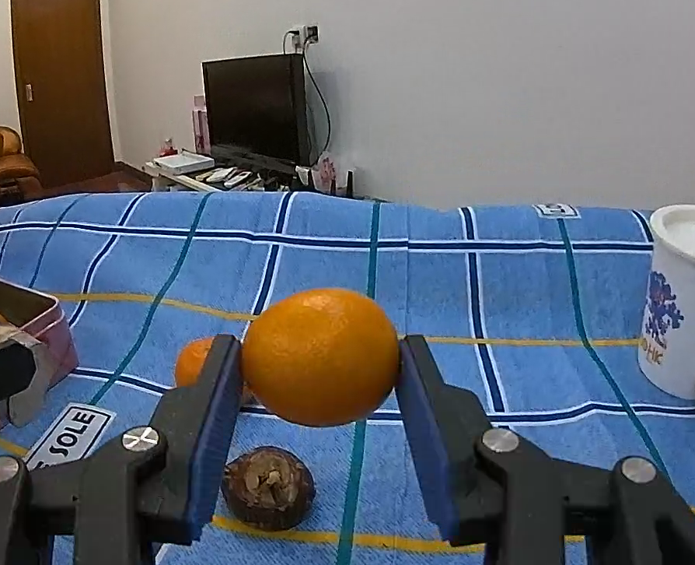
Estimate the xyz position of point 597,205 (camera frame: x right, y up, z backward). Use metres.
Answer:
(0.673, 0.188, -1.146)

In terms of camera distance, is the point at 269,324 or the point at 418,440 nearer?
the point at 418,440

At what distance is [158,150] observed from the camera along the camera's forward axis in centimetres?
323.7

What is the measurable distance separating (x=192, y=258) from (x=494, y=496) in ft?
1.121

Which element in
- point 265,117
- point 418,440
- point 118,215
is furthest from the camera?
point 265,117

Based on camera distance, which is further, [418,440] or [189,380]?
[189,380]

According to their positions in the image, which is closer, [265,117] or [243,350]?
[243,350]

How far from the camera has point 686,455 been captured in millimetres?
194

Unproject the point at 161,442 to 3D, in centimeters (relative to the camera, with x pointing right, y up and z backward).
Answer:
(-3.3, -3.0, -7.8)

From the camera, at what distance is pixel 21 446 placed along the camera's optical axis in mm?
213

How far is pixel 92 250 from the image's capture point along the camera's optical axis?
15.07 inches

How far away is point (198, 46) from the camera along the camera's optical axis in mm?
2379

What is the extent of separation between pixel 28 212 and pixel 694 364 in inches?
23.58

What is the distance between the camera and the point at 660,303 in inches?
9.42

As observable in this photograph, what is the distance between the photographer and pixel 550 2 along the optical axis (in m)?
1.022

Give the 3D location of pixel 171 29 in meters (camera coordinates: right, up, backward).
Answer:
(-1.111, 1.581, -2.572)

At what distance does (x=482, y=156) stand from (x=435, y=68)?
31.8cm

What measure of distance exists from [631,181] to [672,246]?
1024mm

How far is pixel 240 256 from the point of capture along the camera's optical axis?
1.226 feet

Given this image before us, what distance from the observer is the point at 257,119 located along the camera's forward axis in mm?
1933

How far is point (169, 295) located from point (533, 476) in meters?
0.322

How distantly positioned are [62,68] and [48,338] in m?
4.364

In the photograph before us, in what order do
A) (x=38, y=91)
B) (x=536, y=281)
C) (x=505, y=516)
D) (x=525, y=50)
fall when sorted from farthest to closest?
(x=38, y=91) → (x=525, y=50) → (x=536, y=281) → (x=505, y=516)
